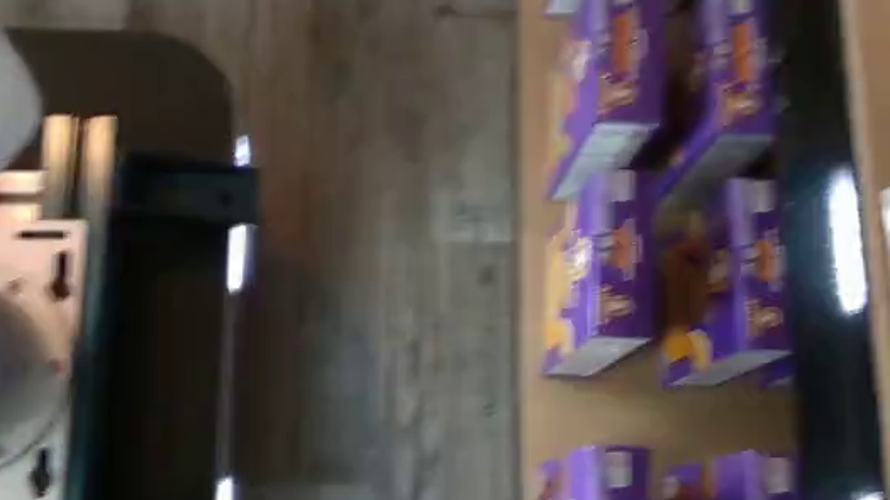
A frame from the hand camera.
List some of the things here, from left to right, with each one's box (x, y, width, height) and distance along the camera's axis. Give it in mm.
1. purple box: [542, 171, 112, 205]; 800 mm
2. purple box: [661, 180, 131, 206]; 836 mm

